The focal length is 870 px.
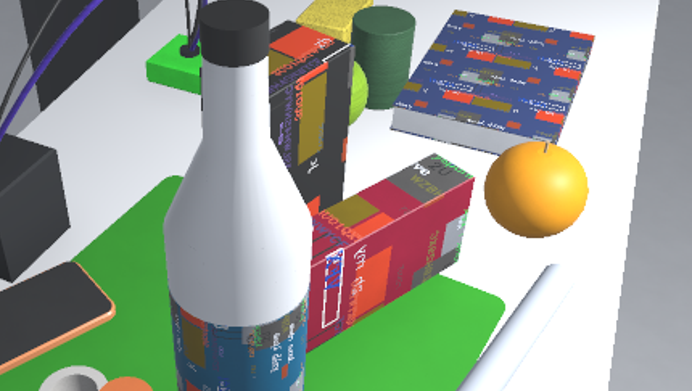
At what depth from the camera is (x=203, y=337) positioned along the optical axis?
1.439 ft

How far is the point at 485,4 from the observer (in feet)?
3.54

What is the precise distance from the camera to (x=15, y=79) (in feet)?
2.06

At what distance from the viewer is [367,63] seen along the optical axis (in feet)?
2.79

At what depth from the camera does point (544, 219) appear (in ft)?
2.29

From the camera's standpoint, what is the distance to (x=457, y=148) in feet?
2.74

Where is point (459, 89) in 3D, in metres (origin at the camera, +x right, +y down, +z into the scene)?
(0.107, -0.102, 0.866)

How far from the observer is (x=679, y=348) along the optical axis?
1.76m

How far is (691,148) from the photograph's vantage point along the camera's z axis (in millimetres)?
2313

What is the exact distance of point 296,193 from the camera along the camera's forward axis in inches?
16.84
